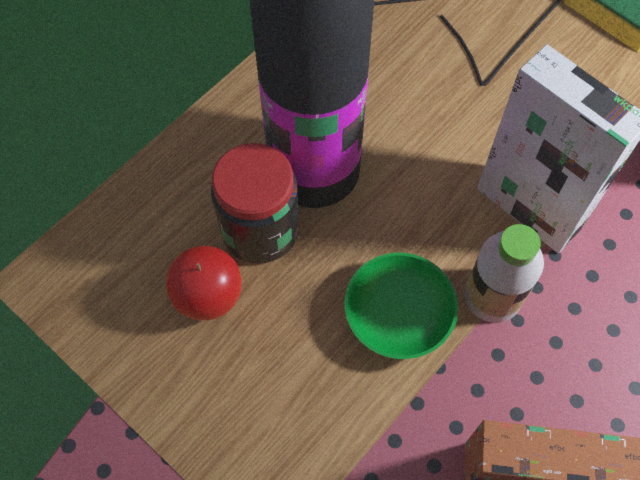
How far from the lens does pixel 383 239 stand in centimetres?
75.8

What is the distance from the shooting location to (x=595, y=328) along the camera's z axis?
72.2 cm

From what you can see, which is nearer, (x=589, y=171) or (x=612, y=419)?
(x=589, y=171)

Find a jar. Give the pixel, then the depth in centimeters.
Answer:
[256, 202], 66.1 centimeters

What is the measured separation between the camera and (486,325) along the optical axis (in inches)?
28.47

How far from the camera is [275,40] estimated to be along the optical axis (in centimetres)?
56.5

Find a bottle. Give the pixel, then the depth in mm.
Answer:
(504, 273), 646 mm

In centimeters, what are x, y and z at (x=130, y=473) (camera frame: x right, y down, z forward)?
(-15.4, 19.0, 66.9)

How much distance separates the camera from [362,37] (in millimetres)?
577

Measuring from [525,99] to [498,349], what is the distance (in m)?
0.219

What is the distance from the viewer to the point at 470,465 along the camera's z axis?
0.640 m

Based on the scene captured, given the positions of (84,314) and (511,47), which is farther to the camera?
(511,47)

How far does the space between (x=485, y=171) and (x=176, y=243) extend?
0.952 ft

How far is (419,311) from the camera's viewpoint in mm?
723

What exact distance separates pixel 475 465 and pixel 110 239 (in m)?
0.381

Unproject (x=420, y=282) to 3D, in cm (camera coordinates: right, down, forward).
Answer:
(9.0, 3.8, 73.1)

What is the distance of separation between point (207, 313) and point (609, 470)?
0.334 m

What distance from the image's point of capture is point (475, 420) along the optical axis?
68.7 cm

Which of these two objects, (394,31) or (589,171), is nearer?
(589,171)
